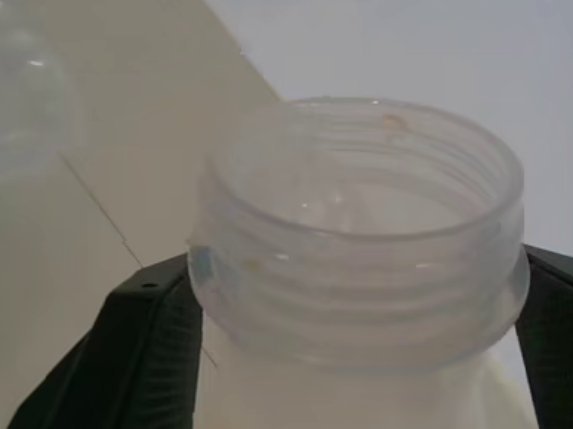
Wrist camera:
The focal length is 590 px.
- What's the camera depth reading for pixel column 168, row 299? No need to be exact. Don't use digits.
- three inches
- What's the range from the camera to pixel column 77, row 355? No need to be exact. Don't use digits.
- three inches
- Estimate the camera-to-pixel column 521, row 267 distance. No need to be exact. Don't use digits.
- three inches
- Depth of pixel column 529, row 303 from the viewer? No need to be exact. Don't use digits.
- three inches
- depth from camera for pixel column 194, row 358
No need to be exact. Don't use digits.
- three inches
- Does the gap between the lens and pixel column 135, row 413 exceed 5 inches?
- nope
